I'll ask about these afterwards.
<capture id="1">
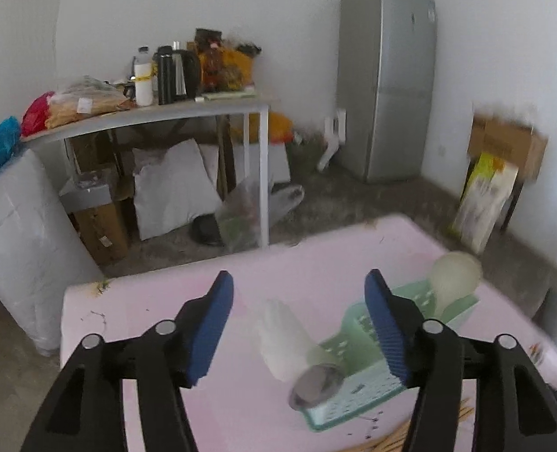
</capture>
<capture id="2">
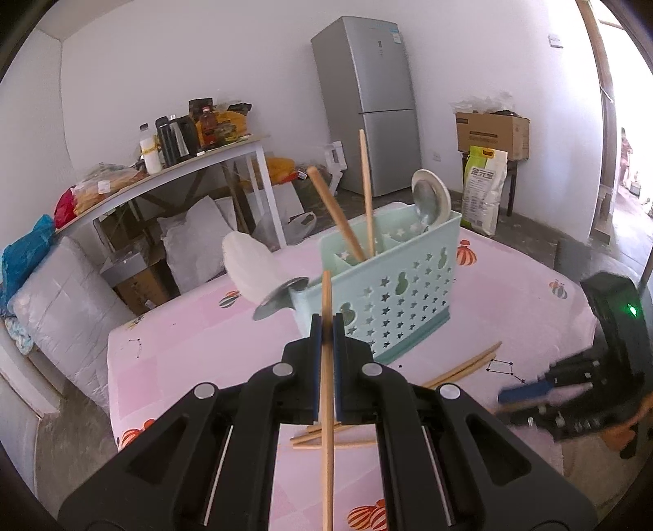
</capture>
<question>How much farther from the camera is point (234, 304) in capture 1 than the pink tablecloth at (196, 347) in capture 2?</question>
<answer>0.09 meters.</answer>
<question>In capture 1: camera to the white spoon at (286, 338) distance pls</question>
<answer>Approximately 0.17 meters.</answer>
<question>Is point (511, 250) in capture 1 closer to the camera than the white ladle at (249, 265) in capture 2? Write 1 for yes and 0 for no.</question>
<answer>0</answer>
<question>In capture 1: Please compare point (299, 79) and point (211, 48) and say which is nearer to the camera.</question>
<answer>Point (211, 48).</answer>
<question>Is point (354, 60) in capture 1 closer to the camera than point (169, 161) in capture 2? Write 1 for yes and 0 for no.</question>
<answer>0</answer>
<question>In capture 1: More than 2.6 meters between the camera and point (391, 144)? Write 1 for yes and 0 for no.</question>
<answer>0</answer>
